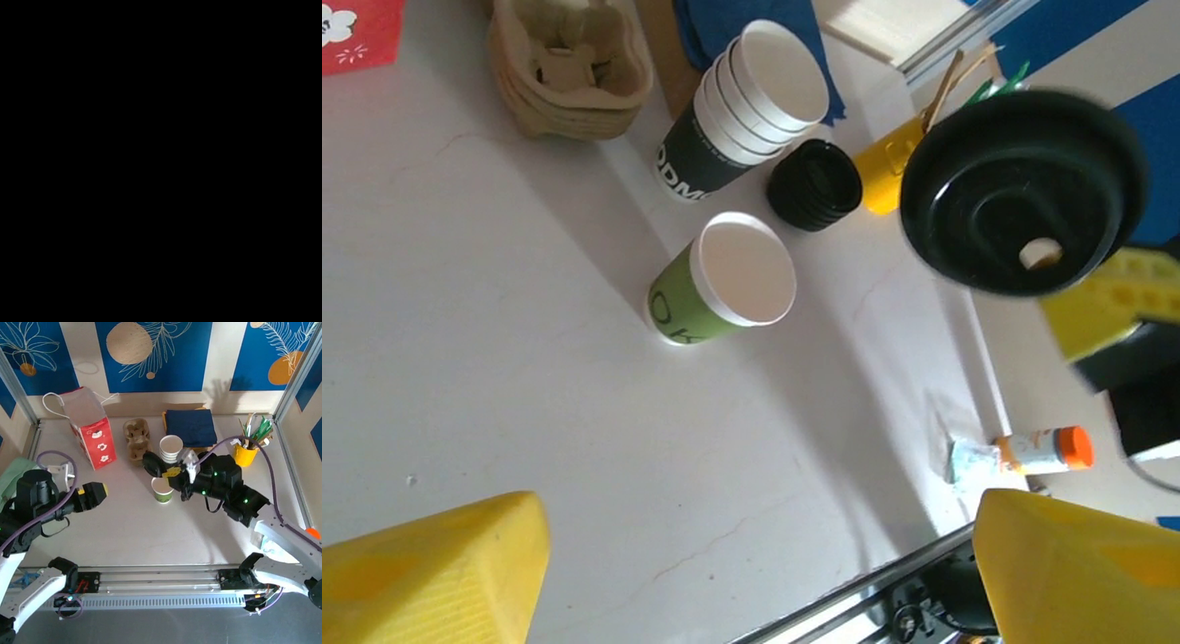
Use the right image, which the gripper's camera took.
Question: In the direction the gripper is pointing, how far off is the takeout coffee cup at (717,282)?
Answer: about 26.7 centimetres

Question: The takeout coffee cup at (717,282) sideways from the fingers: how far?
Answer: 2.6 centimetres left

